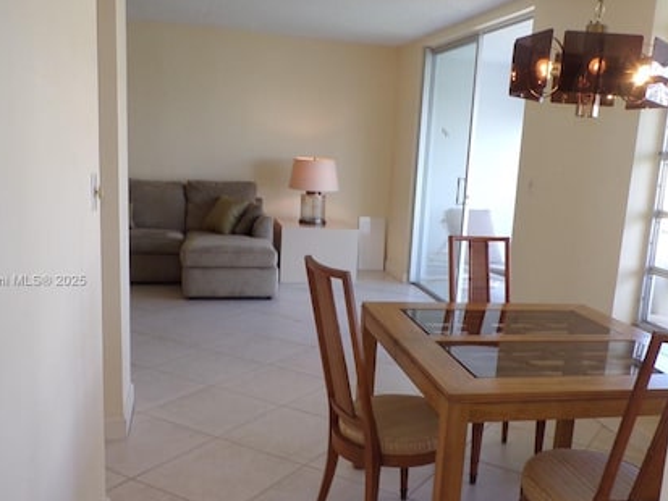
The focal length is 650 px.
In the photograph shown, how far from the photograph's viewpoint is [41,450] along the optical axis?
1294mm

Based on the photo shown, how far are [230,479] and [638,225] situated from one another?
242cm

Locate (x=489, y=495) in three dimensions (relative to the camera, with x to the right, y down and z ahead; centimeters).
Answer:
(63, 99, 252)

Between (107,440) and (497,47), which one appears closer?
(107,440)

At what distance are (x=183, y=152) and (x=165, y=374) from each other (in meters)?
3.44

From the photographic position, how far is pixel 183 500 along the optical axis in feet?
8.05

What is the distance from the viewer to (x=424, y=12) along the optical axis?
510 cm

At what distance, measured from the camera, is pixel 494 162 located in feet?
18.4

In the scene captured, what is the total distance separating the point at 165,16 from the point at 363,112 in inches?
83.5

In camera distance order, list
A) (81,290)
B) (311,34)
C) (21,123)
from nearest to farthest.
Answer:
(21,123)
(81,290)
(311,34)

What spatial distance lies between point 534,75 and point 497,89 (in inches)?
137

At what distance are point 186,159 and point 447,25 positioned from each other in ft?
9.54

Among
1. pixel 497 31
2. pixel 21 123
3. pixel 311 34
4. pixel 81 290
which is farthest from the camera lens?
pixel 311 34

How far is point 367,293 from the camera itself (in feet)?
19.9

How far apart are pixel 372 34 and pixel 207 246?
2.60 metres

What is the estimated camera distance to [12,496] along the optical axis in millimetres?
1093

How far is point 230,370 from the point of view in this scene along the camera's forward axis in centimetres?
390

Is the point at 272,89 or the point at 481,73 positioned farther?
the point at 272,89

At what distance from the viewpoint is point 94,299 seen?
6.66 feet

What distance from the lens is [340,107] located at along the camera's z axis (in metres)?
6.99

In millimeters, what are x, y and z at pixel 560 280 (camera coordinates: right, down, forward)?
(1427, 188, 3958)

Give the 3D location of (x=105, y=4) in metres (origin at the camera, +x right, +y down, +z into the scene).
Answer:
(-0.87, -0.95, 2.66)

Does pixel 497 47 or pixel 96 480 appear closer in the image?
pixel 96 480
